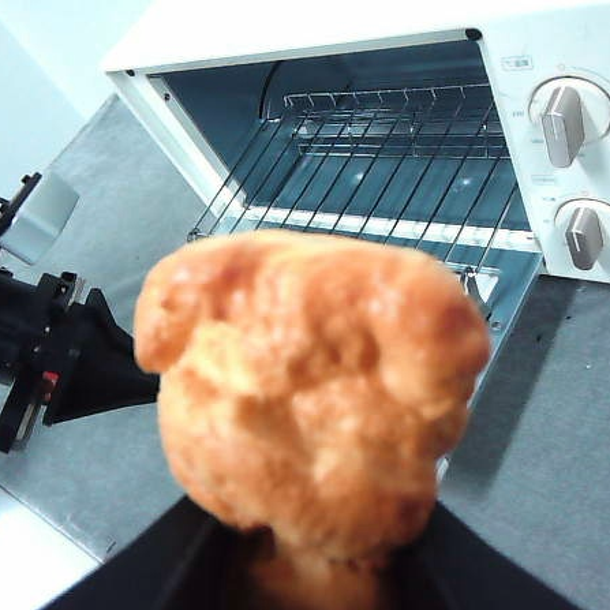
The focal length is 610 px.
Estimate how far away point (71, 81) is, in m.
1.47
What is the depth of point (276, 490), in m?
0.08
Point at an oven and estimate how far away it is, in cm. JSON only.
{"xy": [441, 150], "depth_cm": 51.6}
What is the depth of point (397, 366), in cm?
7.8
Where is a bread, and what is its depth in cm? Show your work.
Position in the image: (314, 389)
Endpoints: (136, 342), (436, 462)
Apparent size = sqrt((436 - 136)**2 + (462 - 342)**2) = 323 px
Actual size ~ 4.4 cm
Distance = focal length * actual size / apparent size = 610 * 4.4 / 323 = 8.3 cm
